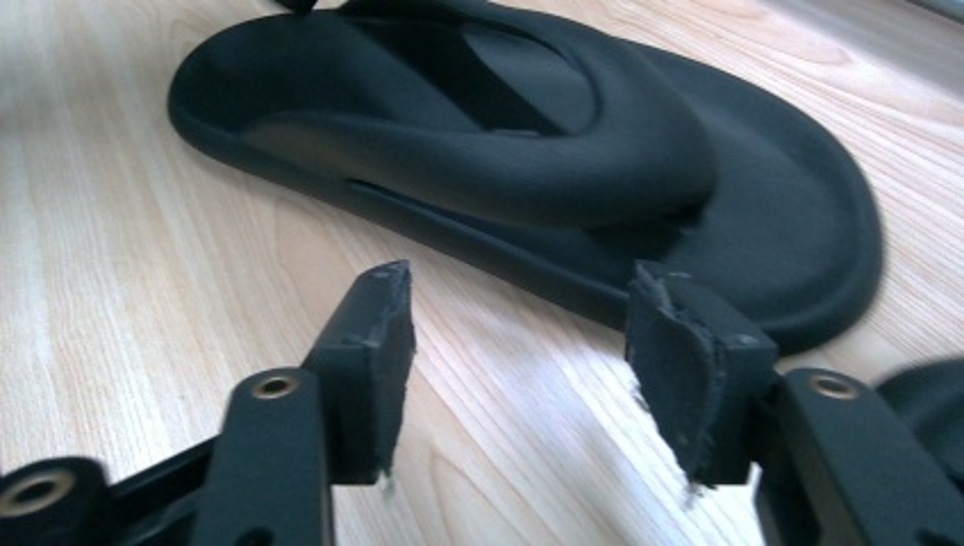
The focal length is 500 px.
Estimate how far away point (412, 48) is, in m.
0.188
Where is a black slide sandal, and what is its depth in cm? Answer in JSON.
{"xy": [558, 151], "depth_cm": 10.5}
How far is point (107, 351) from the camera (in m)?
0.186
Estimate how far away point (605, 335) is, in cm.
16.0
